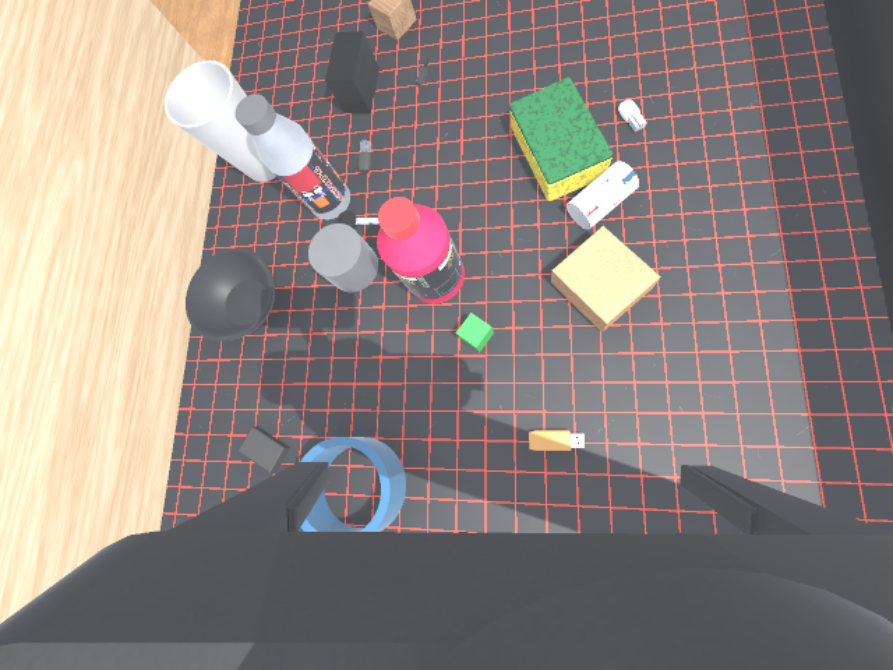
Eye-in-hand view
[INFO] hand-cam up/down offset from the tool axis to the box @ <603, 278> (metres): up: 0.074
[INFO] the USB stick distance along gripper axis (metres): 0.258
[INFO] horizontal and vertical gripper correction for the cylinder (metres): left: 0.113, then up: 0.096
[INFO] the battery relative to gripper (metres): right: 0.133, then up: 0.153, then forward: 0.291
